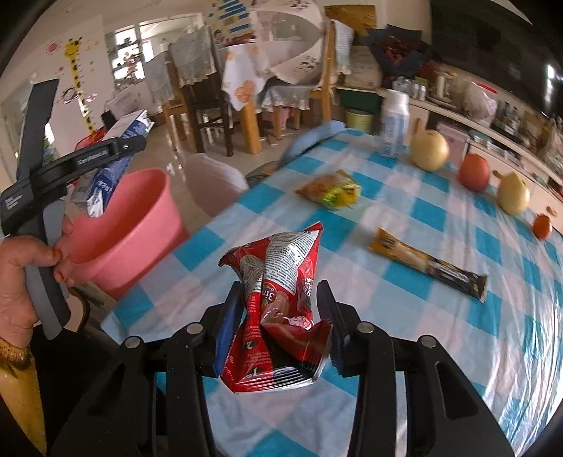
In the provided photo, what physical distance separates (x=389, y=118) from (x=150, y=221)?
1.331 ft

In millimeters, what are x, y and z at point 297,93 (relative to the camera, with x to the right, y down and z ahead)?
(88, -884, 1175)

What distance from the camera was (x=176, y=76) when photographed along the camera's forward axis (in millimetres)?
1036

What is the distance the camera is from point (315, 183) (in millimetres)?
275

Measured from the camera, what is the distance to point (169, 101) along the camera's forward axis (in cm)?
120.9

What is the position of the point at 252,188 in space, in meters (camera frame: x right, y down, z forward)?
(-0.045, -0.066, 0.316)

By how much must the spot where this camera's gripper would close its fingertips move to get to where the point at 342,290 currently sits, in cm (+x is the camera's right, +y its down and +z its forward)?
(5.3, 1.7, 6.2)

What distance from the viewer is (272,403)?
126 mm

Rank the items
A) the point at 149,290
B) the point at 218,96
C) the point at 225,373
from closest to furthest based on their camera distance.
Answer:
1. the point at 225,373
2. the point at 149,290
3. the point at 218,96

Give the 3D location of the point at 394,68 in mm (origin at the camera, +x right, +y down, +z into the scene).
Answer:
(672, -991, 889)

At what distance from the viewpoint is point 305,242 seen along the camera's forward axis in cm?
12.3

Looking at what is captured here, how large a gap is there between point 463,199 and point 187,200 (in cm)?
120.5

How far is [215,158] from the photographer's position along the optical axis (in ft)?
4.71

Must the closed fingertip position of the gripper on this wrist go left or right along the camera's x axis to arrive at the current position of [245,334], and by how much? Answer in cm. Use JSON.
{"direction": "left", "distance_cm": 1.8}

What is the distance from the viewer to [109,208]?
11.88 inches

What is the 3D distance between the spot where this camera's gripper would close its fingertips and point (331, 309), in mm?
46

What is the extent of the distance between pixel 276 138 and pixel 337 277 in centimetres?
153.9

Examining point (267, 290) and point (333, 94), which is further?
point (333, 94)

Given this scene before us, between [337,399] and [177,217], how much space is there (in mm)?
294

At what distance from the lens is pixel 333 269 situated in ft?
0.69

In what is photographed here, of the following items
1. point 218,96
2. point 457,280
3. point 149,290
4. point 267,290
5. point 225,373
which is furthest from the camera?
point 218,96

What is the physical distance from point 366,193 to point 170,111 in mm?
1836

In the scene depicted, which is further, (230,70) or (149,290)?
(230,70)

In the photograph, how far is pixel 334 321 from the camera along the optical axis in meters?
0.08

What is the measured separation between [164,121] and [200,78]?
2.37 m

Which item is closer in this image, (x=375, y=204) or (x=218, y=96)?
(x=375, y=204)

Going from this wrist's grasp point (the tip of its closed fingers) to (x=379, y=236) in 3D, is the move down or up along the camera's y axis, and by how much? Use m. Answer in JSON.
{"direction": "up", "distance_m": 0.032}
